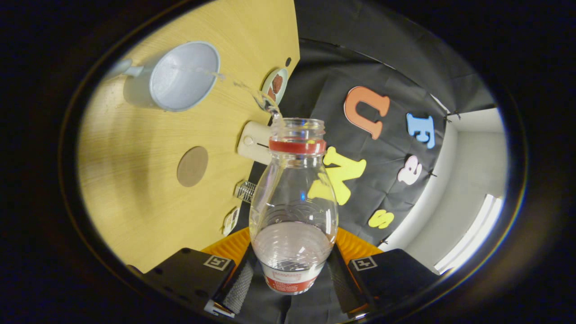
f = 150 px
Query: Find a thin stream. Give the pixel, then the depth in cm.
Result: (252, 92), 37.9 centimetres
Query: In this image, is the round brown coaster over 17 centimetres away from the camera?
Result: yep
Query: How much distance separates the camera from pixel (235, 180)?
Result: It's roughly 56.3 centimetres from the lens.
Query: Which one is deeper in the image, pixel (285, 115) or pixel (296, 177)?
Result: Pixel (285, 115).
